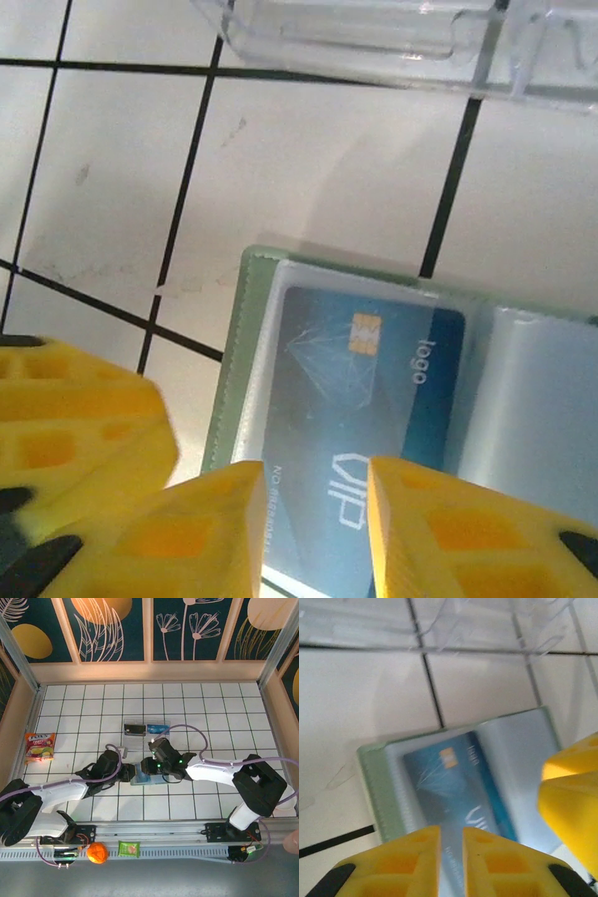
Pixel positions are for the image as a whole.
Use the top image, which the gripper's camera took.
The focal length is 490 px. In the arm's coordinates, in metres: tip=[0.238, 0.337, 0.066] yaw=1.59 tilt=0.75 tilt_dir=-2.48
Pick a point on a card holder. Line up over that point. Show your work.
Card holder: pixel (566, 436)
Going straight down, the gripper lands at: (396, 448)
Gap right in the picture ~ 0.041 m
Gap up in the picture ~ 0.005 m
Picture right, in the arm's axes = (cos(yaw), sin(yaw)) = (cos(1.59), sin(1.59)) = (-0.019, 1.000)
Picture up, in the arm's axes = (-sin(yaw), cos(yaw)) = (-1.000, -0.019)
Move = gap right * picture right + gap up * picture up = 0.041 * (-0.019, 1.000) + 0.005 * (-1.000, -0.019) = (-0.006, 0.041) m
Goal = tip + move = (0.238, 0.337) + (-0.006, 0.041) = (0.232, 0.378) m
Distance to move = sqrt((-0.006)**2 + 0.041**2) = 0.041 m
Lined up before the move (within 0.02 m)? 0.041 >= 0.02, so no
